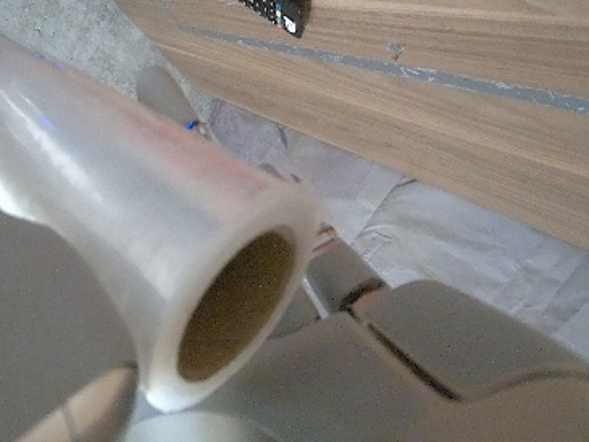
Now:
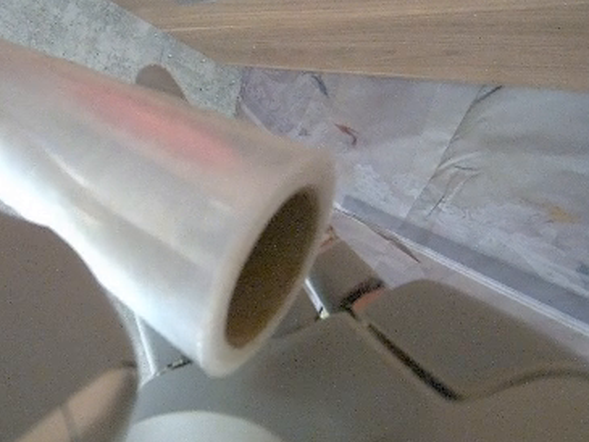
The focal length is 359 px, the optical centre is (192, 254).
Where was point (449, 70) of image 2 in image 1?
[383, 157]
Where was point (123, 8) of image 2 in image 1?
[121, 11]
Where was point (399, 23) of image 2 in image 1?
[359, 112]
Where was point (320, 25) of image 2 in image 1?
[298, 91]
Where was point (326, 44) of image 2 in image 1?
[298, 107]
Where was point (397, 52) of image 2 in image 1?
[350, 132]
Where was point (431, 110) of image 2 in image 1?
[365, 183]
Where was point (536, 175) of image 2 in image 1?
[429, 251]
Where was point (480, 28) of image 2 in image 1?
[413, 135]
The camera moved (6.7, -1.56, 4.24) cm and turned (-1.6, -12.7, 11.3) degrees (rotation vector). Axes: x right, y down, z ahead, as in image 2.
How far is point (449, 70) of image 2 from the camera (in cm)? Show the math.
Match in image 1: (383, 157)
Lens distortion: small, but non-square pixels can throw off triangulation
Depth by eye ~ 44.4 cm
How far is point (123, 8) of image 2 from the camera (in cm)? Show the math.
Match in image 1: (121, 11)
Lens distortion: small, but non-square pixels can throw off triangulation
Depth by eye ~ 74.2 cm
